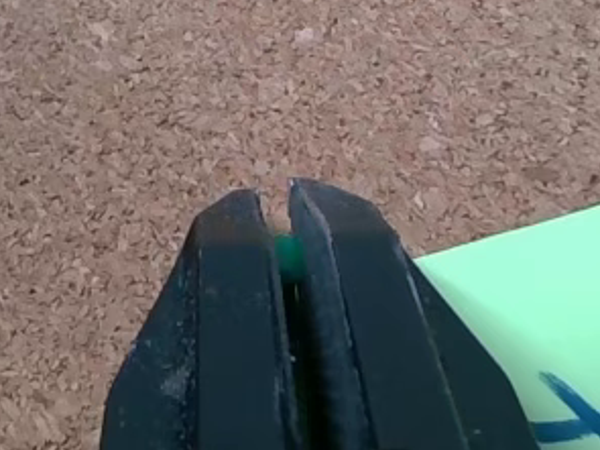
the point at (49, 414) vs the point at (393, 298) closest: the point at (393, 298)
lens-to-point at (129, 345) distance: 10.4 cm
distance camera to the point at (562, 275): 10.5 cm
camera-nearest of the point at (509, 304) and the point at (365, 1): the point at (509, 304)
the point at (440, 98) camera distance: 12.2 cm
